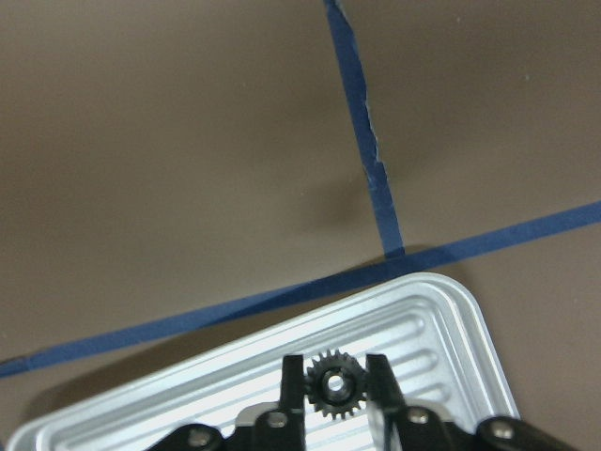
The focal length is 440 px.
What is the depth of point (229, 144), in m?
0.207
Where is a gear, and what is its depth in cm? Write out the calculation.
Location: (334, 380)
Opposite edges: (306, 384), (365, 384)
Size in the image = 365 - 306 = 59 px
True size: about 1.9 cm
Depth = focal length * true size / size in the image = 440 * 1.9 / 59 = 14.2 cm
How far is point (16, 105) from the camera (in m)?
0.208
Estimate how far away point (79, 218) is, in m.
0.216
